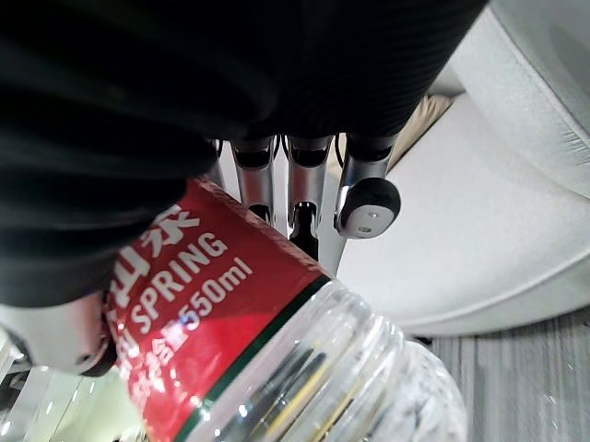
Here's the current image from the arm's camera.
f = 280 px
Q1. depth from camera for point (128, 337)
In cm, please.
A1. About 7.2cm.

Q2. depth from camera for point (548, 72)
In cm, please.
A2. About 28.6cm.

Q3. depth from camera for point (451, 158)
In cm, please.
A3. About 47.4cm.

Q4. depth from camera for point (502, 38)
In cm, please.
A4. About 28.8cm.

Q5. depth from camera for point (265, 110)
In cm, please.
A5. About 5.8cm.

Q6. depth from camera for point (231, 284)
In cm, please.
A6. About 7.2cm.

